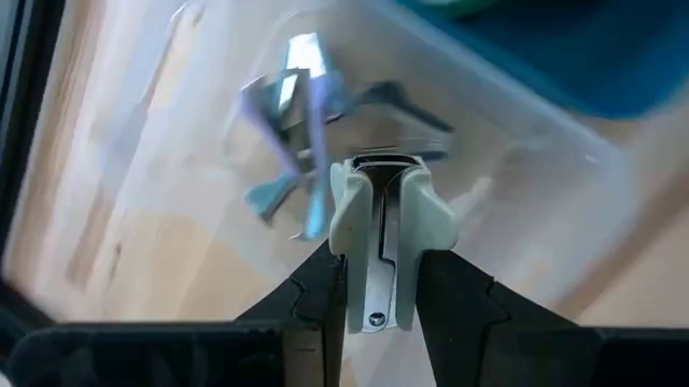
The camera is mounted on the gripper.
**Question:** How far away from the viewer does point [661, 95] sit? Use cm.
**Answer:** 16.8 cm

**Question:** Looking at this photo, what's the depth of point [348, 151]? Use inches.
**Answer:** 8.6 in

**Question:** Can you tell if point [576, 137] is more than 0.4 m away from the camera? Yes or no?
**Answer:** no

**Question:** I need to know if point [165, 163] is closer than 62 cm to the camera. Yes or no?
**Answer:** yes

